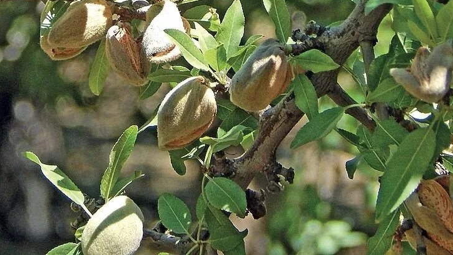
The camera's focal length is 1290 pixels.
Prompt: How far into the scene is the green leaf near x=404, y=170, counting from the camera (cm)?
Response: 67.4

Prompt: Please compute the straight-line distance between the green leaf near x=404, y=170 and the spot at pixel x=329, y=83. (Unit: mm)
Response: 115

